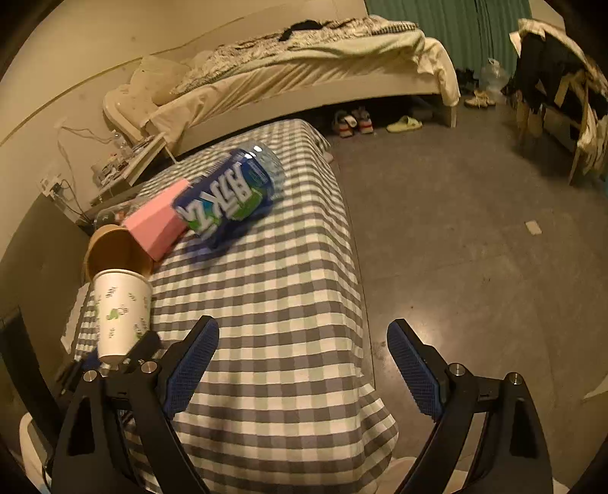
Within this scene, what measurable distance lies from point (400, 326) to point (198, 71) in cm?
176.1

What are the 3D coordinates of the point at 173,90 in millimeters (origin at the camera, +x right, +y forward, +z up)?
(-877, 1094, 1108)

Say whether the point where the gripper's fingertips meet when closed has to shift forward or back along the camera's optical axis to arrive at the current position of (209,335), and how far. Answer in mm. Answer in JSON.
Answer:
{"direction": "back", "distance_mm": 31}

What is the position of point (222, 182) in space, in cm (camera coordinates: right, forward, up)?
(-7.4, 19.7, 6.6)

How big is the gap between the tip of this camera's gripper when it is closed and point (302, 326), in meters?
0.04

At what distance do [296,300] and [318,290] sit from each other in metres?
0.02

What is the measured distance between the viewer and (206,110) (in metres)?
1.10

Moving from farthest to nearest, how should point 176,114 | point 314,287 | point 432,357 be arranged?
point 176,114
point 314,287
point 432,357

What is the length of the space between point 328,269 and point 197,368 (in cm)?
12.7

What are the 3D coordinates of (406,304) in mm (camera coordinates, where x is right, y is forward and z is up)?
(312, 653, -149)

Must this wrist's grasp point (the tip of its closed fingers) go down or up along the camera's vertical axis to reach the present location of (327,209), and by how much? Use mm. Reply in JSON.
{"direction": "up", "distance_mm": 85}

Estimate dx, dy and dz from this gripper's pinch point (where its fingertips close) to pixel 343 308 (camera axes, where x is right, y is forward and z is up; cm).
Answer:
(2.9, 4.3, -0.4)

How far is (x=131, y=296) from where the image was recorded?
6.73 inches

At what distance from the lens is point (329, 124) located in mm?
1401

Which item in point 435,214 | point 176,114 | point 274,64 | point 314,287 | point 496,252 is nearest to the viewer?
point 314,287

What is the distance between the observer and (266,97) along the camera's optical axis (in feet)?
3.51

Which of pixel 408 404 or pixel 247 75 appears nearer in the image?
pixel 408 404

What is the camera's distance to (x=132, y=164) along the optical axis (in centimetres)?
86.6

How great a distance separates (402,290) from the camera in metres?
0.68

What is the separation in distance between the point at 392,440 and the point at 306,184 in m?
0.27

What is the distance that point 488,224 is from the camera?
702 millimetres

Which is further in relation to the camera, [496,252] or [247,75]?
[247,75]

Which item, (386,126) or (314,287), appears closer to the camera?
(314,287)

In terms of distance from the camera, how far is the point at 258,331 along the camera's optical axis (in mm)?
168

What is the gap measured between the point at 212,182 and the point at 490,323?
77.7 cm

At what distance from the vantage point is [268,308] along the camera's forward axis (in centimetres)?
17.8

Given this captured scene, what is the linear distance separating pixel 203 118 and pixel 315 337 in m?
1.45
